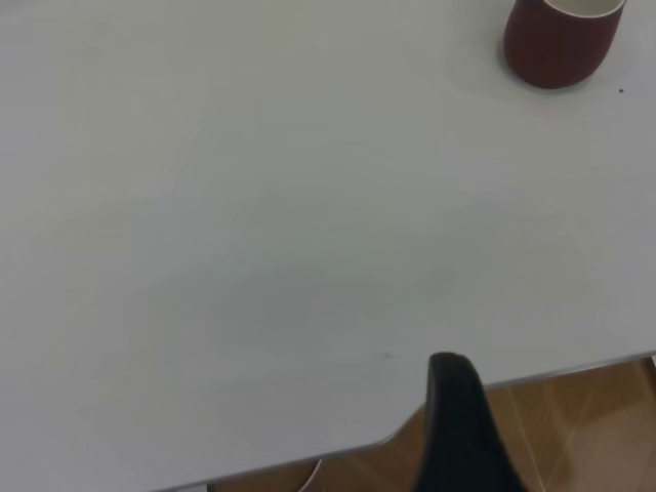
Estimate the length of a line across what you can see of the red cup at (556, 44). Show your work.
True size ≈ 9.5 cm
Endpoints: (503, 44), (611, 44)
Size in pixels = 611 − 503 = 108 px
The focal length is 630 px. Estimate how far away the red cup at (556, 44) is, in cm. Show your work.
Distance = focal length × true size ÷ size in pixels = 630 × 9.5 ÷ 108 = 55.4 cm
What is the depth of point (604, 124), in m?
0.581
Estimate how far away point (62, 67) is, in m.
0.608
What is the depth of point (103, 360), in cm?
48.5
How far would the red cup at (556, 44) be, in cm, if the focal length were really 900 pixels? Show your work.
Distance = focal length × true size ÷ size in pixels = 900 × 9.5 ÷ 108 = 79.2 cm
